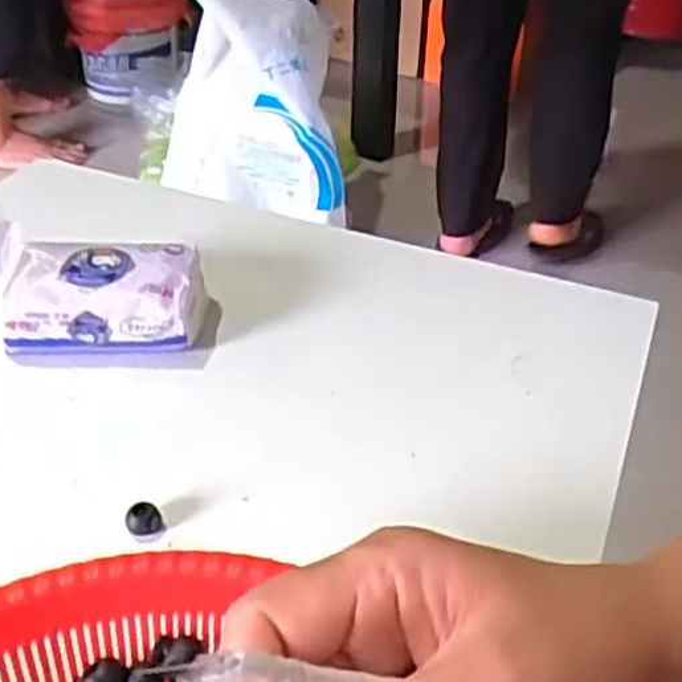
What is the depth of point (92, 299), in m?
0.52
